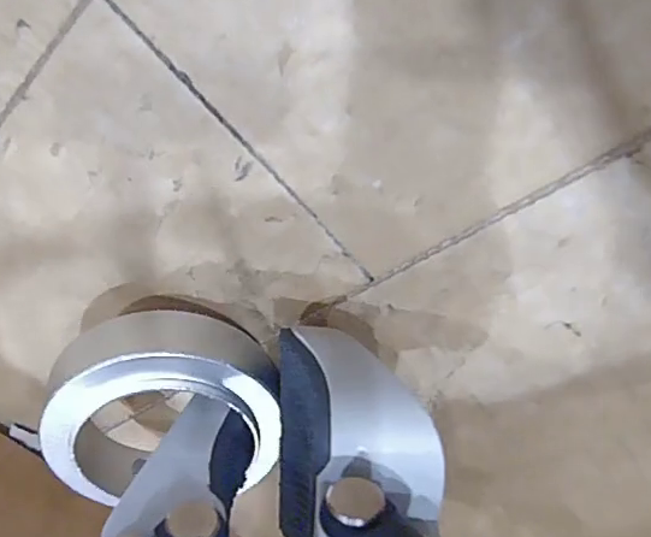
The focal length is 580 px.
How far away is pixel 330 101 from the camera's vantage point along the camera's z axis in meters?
0.086

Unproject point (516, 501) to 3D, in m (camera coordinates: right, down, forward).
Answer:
(0.048, 0.061, 0.144)

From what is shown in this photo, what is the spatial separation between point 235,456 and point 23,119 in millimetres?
69

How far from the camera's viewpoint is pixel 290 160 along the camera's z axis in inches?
3.65

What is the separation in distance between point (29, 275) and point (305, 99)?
67mm

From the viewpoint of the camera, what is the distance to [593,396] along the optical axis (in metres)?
0.117

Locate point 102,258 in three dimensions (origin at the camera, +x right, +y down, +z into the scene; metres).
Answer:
(-0.042, -0.001, 0.108)

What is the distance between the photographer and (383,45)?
80mm

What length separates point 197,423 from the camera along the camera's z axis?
4.23 inches

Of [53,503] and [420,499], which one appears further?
[53,503]

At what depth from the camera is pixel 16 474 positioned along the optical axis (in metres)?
0.148

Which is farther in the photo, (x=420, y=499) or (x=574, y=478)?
(x=574, y=478)

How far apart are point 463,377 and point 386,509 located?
0.133 feet

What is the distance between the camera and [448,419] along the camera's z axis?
127 mm

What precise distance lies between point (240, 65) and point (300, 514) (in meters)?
0.076

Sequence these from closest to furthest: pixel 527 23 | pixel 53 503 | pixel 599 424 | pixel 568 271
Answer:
pixel 527 23, pixel 568 271, pixel 599 424, pixel 53 503

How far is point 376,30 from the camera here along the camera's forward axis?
7.9 cm

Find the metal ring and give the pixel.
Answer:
[170, 377]
